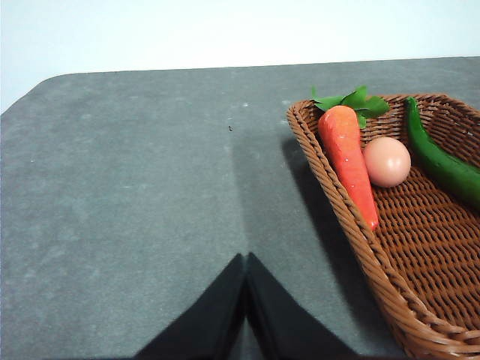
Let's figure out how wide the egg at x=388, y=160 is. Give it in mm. It's about 42 mm across.
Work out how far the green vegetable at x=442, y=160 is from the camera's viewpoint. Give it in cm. It's 33.2 cm away.
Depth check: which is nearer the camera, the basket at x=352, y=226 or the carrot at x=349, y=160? The basket, it seems.
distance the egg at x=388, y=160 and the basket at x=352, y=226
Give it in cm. I get 12.8 cm.
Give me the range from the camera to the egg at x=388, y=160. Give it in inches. About 12.5 in.
